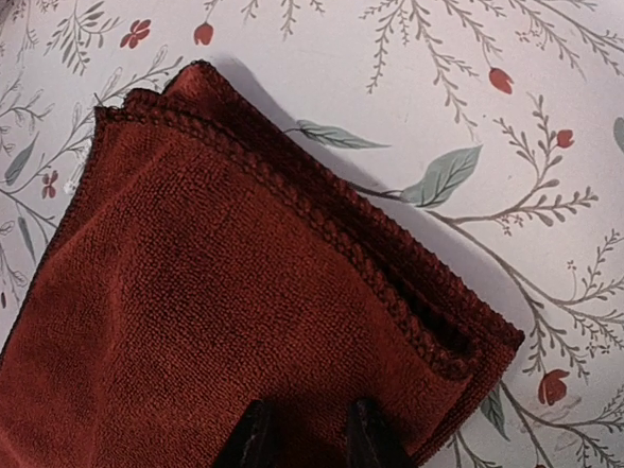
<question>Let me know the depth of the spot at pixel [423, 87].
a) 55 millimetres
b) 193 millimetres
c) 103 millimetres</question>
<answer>c</answer>
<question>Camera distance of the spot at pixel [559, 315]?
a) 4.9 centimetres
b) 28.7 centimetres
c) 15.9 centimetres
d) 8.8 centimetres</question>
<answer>d</answer>
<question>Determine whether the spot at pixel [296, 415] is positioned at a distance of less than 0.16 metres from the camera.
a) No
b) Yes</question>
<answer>b</answer>
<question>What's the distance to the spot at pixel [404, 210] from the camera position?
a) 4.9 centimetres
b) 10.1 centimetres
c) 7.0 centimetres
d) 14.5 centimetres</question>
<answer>b</answer>
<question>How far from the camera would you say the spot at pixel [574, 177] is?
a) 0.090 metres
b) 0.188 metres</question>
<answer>a</answer>
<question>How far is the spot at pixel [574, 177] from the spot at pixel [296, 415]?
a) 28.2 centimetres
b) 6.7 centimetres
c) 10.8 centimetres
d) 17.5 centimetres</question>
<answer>c</answer>
